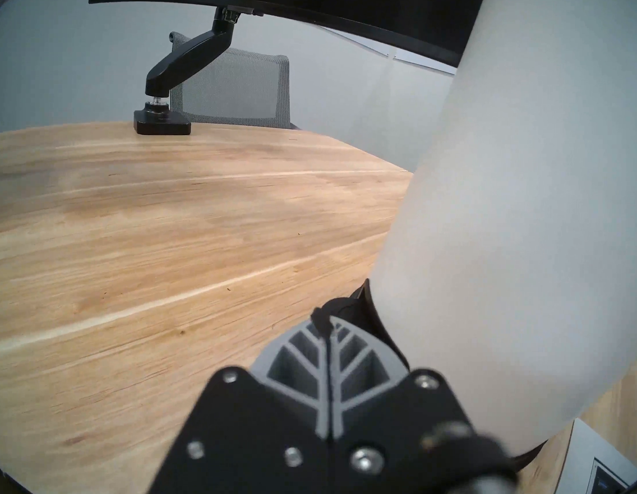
greater camera distance (the surface at (74,303), the surface at (327,95)) = the surface at (327,95)
the surface at (70,201) distance from the surface at (408,85) = 2343 millimetres
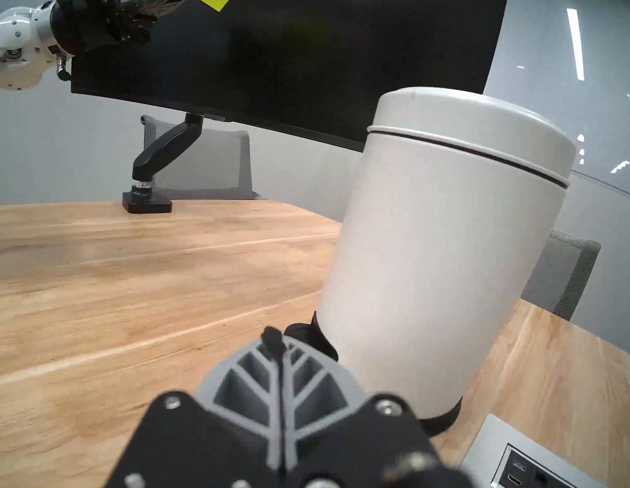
greater camera distance (the surface at (74,476), the surface at (443,73)) = the surface at (443,73)
the surface at (297,199) distance from the surface at (430,428) = 2390 millimetres
